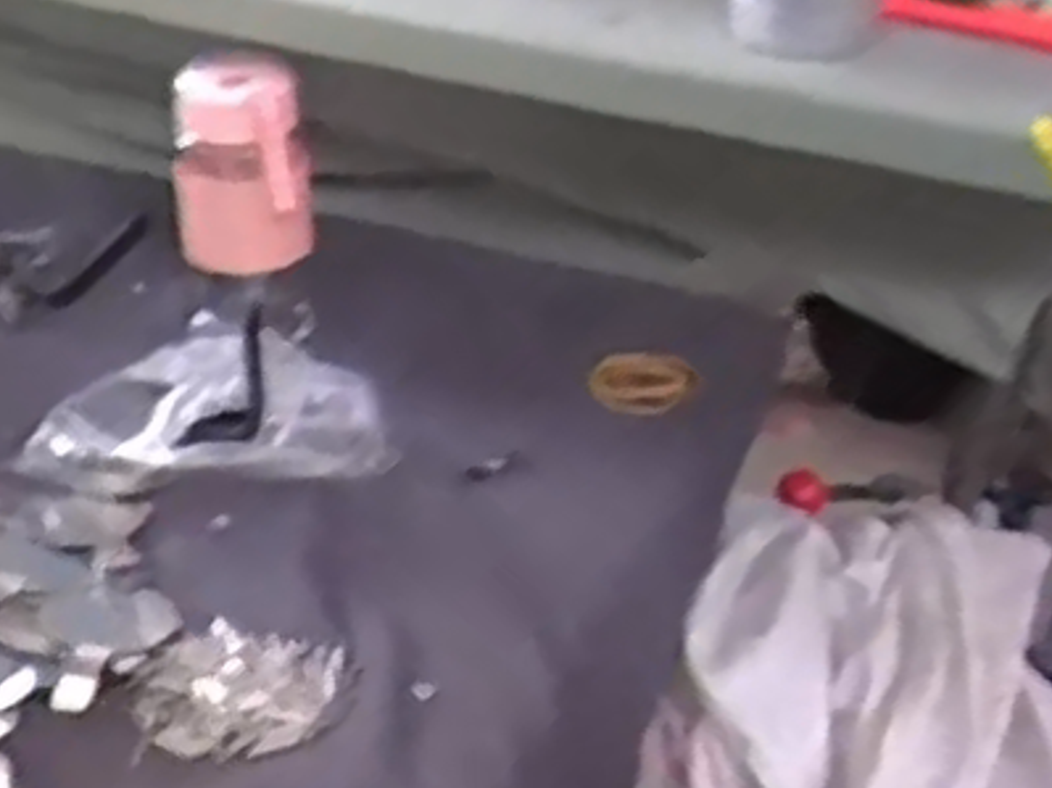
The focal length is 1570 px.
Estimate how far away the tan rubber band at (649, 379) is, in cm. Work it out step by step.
Endpoints: (587, 383), (697, 383)
Physical size ≈ 5.7 cm
Size in the image = 697 - 587 = 110 px
Depth = focal length * physical size / size in the image = 1570 * 5.7 / 110 = 81.4 cm
